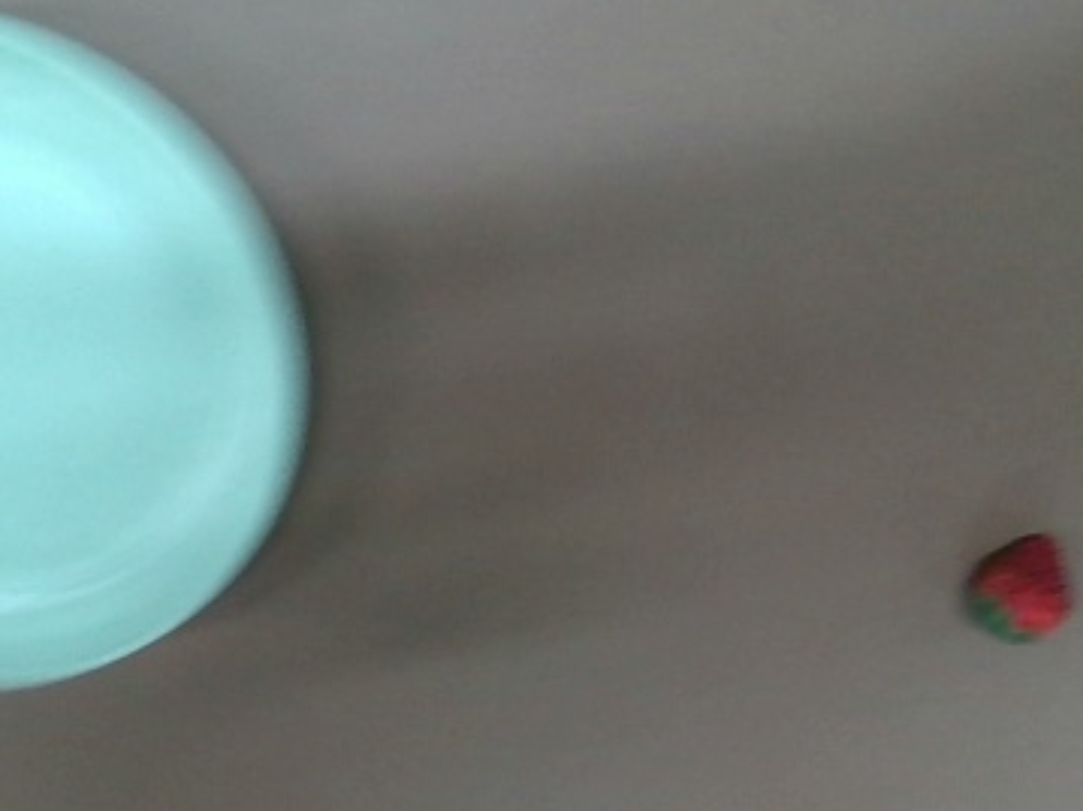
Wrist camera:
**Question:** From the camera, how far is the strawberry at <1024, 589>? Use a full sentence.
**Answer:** In this image, the depth of the strawberry at <1024, 589> is roughly 405 millimetres.

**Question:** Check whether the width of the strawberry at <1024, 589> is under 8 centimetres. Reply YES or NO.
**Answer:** YES

